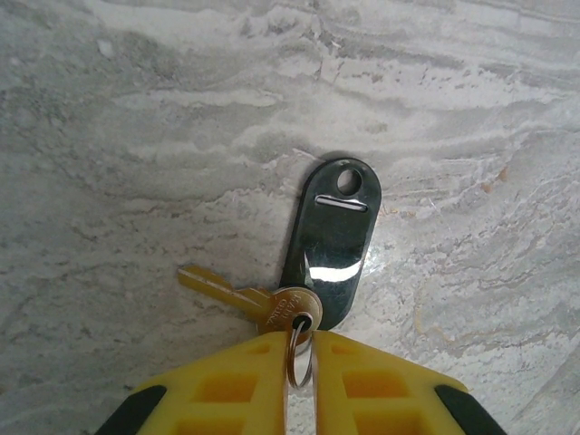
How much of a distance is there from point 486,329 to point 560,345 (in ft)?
0.180

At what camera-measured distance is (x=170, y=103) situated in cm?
7.2

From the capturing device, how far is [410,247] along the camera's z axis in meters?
0.108

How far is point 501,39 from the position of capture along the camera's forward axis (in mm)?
101

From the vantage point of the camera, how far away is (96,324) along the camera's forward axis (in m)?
0.078

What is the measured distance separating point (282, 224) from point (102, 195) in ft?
0.132

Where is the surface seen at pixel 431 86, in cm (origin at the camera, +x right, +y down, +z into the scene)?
(3.7, -3.6, 9.6)

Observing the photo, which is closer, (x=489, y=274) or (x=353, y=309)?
(x=353, y=309)

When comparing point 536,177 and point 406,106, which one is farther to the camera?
point 536,177

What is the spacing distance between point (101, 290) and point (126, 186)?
0.077 ft

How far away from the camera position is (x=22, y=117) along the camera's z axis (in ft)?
0.208

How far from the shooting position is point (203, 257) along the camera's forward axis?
8.3cm

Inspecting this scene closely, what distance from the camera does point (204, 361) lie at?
7.4 cm

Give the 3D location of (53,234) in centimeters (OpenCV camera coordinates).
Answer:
(-4.8, 0.3, 7.0)

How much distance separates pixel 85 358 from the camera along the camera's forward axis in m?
0.079

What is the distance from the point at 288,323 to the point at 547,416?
0.526 feet

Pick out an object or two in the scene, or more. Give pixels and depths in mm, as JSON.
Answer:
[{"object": "marble table", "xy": [136, 136], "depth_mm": 71}, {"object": "keys", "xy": [327, 241], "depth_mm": 93}]

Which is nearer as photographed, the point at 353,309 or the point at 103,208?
the point at 103,208
